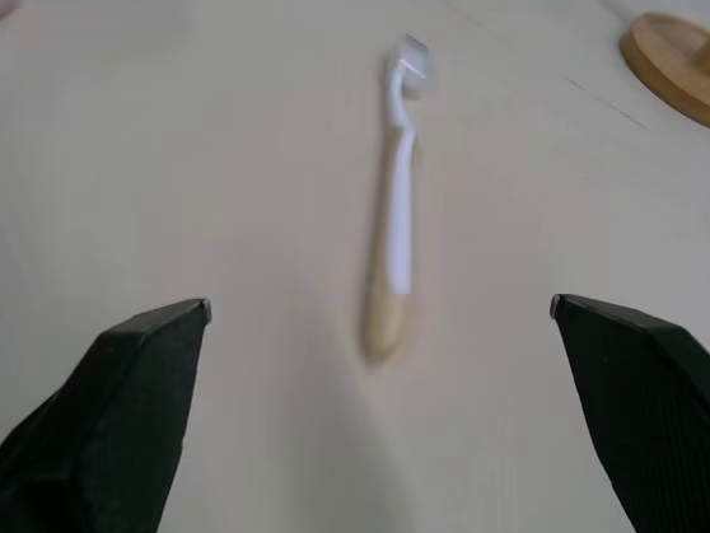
Roughly how much farther back than the spot at (x=159, y=422) is the spot at (x=407, y=527) in centimetres?
Answer:
7.2 cm more distance.
Is it the spot at (x=692, y=519) or the toothbrush at pixel (x=395, y=223) that's closer to the camera?
Answer:
The spot at (x=692, y=519), I think.
So how far away from us is the spot at (x=671, y=518) in this picture in centimetres?
Answer:
Estimated at 6.5 cm.
